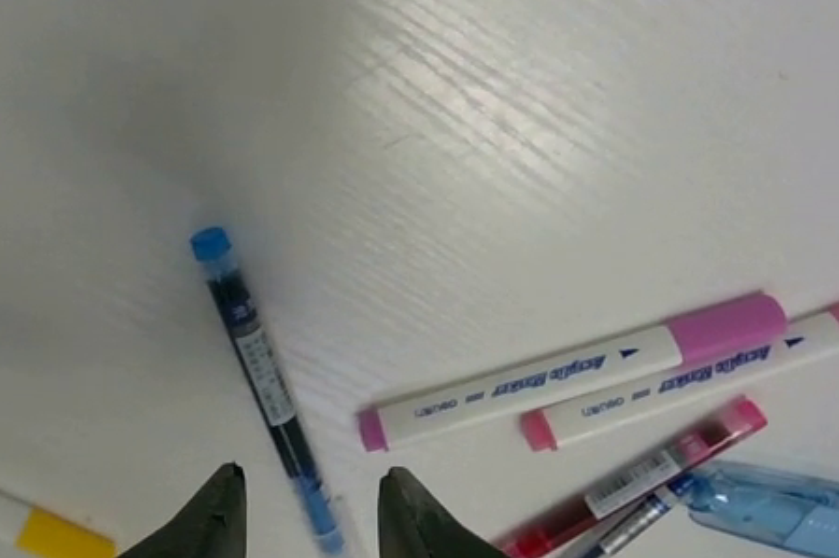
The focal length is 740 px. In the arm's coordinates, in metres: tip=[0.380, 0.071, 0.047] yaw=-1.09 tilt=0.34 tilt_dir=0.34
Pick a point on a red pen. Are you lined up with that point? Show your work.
Red pen: at (742, 418)
Going straight down, the gripper lands at: (301, 336)
Gap right in the image ≈ 0.135 m
Gap up in the image ≈ -0.031 m
Image right, in the arm's axes = (cos(yaw), sin(yaw)) = (cos(-1.09), sin(-1.09)) = (0.462, -0.887)
Image up, in the arm's axes = (-sin(yaw), cos(yaw)) = (0.887, 0.462)
Move = gap right × image right + gap up × image up = 0.135 × (0.462, -0.887) + (-0.031) × (0.887, 0.462) = (0.035, -0.134) m
Target = tip + move = (0.380, 0.071) + (0.035, -0.134) = (0.415, -0.063) m
Length of the move = √(0.035² + (-0.134)²) = 0.138 m
Lined up (within 0.02 m)? 0.138 ≥ 0.02, so no
